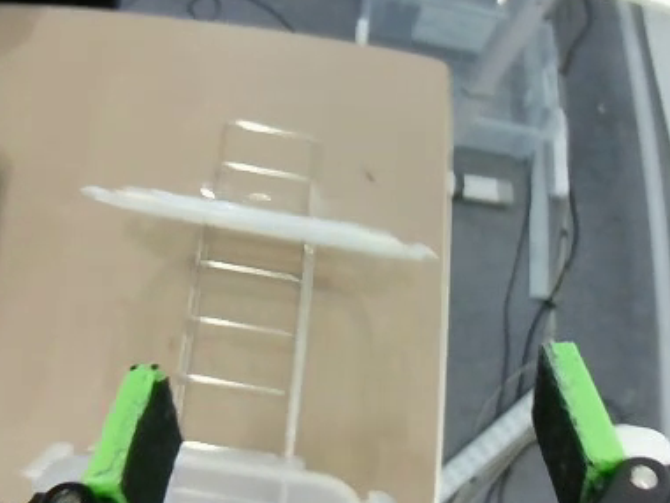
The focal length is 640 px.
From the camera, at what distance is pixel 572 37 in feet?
6.60

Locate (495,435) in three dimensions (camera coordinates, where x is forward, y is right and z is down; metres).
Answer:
(1.395, 0.362, 0.424)

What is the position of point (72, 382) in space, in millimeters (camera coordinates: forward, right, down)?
(475, -210, 105)

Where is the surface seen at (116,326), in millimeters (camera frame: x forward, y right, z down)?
(500, -178, 61)

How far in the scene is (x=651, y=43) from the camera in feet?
5.91

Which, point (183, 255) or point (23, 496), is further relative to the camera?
point (183, 255)

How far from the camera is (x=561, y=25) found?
79.62 inches

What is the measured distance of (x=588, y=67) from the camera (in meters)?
1.97

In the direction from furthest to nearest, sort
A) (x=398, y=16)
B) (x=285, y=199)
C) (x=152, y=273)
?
(x=398, y=16), (x=285, y=199), (x=152, y=273)

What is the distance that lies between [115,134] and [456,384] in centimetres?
113.3

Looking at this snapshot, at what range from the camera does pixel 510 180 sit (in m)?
1.73

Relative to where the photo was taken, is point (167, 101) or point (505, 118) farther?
point (505, 118)

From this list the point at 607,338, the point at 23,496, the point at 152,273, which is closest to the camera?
the point at 23,496

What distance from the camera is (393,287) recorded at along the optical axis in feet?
1.86

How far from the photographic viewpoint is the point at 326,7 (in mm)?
1839

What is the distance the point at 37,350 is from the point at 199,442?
0.15 metres

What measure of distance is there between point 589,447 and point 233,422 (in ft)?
1.40

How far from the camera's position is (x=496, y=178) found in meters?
1.72

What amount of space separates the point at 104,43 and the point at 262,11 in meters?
1.28

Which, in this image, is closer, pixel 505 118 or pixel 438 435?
pixel 438 435

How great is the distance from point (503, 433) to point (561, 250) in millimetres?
564

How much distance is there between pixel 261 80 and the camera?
61.8 centimetres

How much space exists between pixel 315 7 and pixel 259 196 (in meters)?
1.43
